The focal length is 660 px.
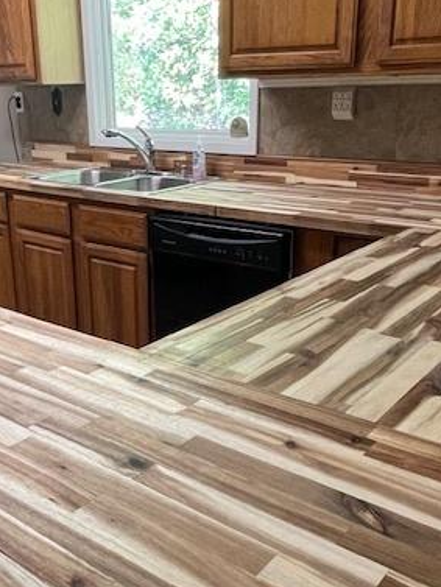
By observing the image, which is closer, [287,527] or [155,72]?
[287,527]

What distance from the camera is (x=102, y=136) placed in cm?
371

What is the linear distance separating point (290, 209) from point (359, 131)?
673 mm

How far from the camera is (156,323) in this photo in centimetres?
282

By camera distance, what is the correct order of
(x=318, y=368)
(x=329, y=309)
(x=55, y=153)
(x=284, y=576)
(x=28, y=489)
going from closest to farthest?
(x=284, y=576) < (x=28, y=489) < (x=318, y=368) < (x=329, y=309) < (x=55, y=153)

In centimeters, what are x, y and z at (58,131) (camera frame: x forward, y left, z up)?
(392, 96, 96)

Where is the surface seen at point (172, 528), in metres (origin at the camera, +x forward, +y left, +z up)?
(0.65, 0.05, -0.24)

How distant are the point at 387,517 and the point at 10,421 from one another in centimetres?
49

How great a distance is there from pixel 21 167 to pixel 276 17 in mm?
1863

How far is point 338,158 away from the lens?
114 inches

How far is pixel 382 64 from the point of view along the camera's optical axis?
2.36 m

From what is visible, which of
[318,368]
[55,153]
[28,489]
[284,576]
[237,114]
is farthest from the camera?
[55,153]

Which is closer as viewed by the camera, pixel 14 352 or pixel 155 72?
pixel 14 352

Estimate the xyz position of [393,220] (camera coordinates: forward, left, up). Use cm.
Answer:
(214, -54, 23)

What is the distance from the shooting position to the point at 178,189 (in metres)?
2.89

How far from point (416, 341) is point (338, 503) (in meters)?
0.49

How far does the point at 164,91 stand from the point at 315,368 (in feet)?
9.13

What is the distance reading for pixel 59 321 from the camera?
324 centimetres

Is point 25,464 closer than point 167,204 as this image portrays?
Yes

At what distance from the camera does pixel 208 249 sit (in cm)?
250

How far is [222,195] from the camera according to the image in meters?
2.70

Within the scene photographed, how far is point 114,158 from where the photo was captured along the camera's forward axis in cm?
366

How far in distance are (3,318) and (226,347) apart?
0.48 metres
